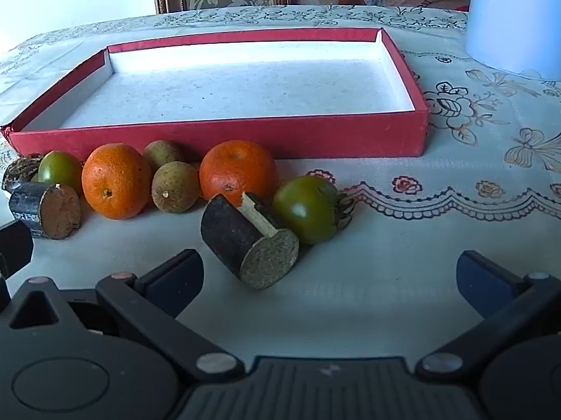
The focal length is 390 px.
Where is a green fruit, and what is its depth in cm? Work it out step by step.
Position in the image: (305, 203)
Opposite edges: (287, 183), (335, 231)
Size in the image = √((335 - 287)² + (231 - 183)²) = 68 px
Physical size ≈ 3.3 cm
Distance from the camera = focal length · physical size / size in the image = 390 · 3.3 / 68 = 18.9 cm
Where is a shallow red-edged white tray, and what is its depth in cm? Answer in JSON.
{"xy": [299, 92], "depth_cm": 33.2}
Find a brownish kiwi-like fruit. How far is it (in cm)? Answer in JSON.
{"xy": [175, 184], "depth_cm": 19.4}
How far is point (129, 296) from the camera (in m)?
0.073
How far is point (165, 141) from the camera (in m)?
0.220
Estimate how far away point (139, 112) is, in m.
0.310
